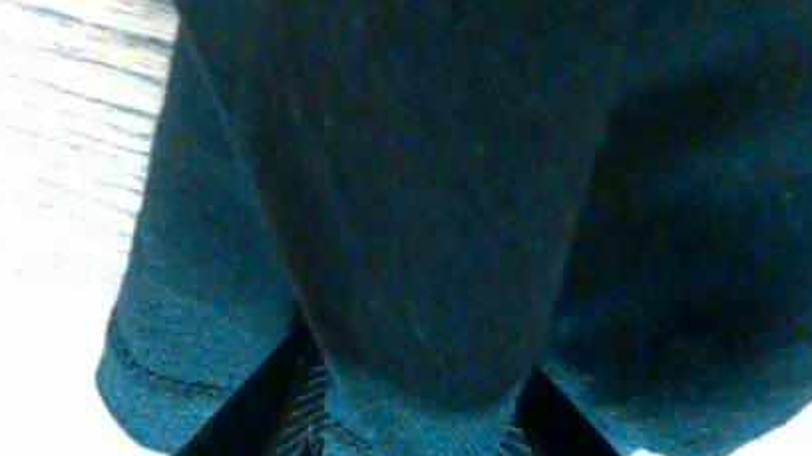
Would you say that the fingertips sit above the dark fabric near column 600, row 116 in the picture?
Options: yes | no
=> no
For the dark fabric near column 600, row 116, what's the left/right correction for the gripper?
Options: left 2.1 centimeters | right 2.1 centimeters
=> right 2.1 centimeters
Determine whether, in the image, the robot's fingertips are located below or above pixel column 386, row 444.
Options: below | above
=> above
